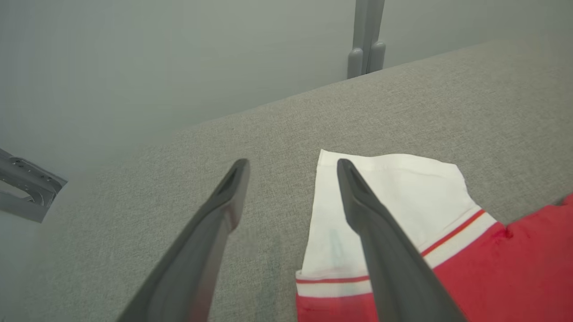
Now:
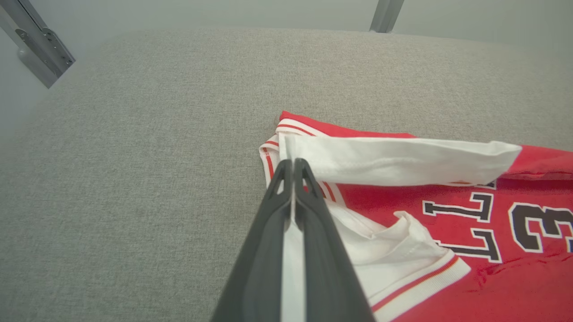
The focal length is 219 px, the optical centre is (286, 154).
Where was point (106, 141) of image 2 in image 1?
out of view
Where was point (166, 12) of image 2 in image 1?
[127, 105]
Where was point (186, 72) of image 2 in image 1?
[155, 252]
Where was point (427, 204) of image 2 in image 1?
out of view
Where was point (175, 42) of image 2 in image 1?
[135, 191]
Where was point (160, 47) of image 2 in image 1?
[118, 206]
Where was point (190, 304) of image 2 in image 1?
out of view
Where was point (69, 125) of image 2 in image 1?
out of view
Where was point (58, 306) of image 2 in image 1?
out of view
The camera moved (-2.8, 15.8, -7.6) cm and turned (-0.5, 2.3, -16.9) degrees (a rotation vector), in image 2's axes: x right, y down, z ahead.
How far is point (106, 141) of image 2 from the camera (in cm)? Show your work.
Match in image 1: out of view, so can't triangulate
Depth by eye ≈ 21.6 cm
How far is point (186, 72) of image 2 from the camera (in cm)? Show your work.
Match in image 1: (155, 252)
Lens distortion: small
Without the rotation = (155, 252) rotated by (0.5, -2.3, 16.9) degrees = (120, 208)
Disparity in y = 208 − 72 = 136 px
Pixels from centre = 208 − 154 = 54 px
Depth = (focal length × move down − pixels from centre × move ahead) ÷ disparity = (219 × 15.8 − 54 × (-7.6)) ÷ 136 = (3460.2 − (-410.4)) ÷ 136 = 3870.6 ÷ 136 = 28.5 cm
